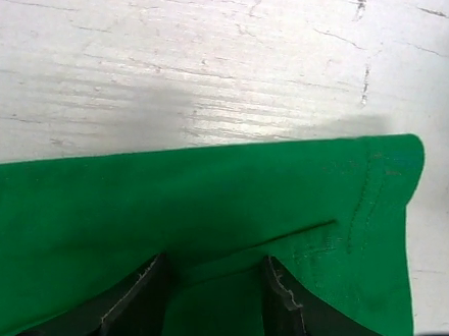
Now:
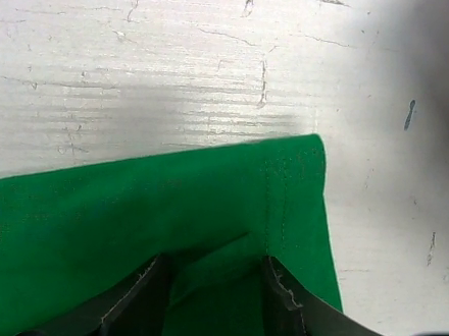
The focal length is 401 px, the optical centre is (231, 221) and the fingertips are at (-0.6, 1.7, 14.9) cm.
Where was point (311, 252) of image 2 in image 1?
[390, 250]
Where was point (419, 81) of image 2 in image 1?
out of view
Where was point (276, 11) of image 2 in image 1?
[384, 18]
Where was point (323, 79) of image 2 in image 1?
[419, 86]
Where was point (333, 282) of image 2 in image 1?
[405, 281]
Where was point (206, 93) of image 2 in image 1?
[312, 90]
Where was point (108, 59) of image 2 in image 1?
[228, 50]
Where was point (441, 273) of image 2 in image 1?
out of view
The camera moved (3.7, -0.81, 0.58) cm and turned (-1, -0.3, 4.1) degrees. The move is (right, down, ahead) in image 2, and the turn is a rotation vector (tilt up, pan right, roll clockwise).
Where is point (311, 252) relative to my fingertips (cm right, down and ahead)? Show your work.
Same point in image 1: (390, 250)
Lens distortion: small
Corrected for the turn = (390, 250) rotated by (1, 0.3, -4.1) degrees = (394, 232)
Shift in x = 394 - 311 = 83 px
Pixels from centre = 394 - 231 = 163 px
Depth = (focal length * move right - pixels from centre * move ahead) / shift = (401 * 3.7 - 163 * 0.58) / 83 = (1483.7 - 94.54) / 83 = 1389.16 / 83 = 16.7 cm
Right of the camera = (x - centre x) * depth / focal length = (311 - 231) * 16.7 / 401 = 3.3 cm
Down from the camera = (y - centre y) * depth / focal length = (252 - 221) * 16.7 / 401 = 1.3 cm
Offset = (right, down, depth) - fingertips = (3.3, 1.3, 16.7) - (-0.6, 1.7, 14.9) = (3.9, -0.4, 1.8) cm
Is that point where the fingertips would close? maybe
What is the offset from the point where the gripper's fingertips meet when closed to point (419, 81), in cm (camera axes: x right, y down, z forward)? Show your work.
Same point in image 1: out of view, so can't triangulate
Estimated depth: about 16.0 cm
Right of the camera: about 7.6 cm
Down from the camera: about -5.7 cm
Offset = (right, down, depth) - fingertips = (7.6, -5.7, 16.0) - (-0.6, 1.7, 14.9) = (8.2, -7.4, 1.1) cm
Is that point where the fingertips would close? no
